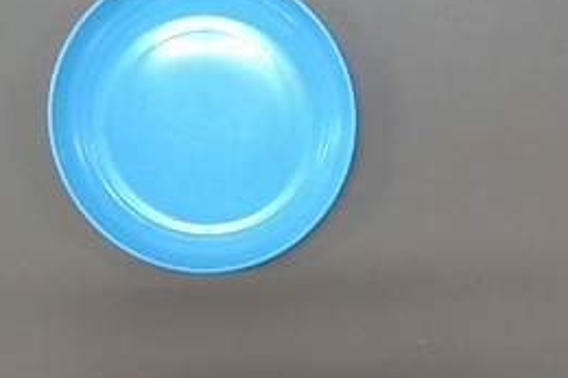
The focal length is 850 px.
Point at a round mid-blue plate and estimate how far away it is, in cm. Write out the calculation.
Position in the image: (199, 101)
Edges: (49, 117), (355, 117)
Span in pixels = 355 - 49 = 306 px
Real span: about 19.7 cm
Depth = focal length * real span / span in pixels = 850 * 19.7 / 306 = 54.7 cm
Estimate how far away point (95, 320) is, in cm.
59.3
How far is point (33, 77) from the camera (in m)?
0.56
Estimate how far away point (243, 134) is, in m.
0.56
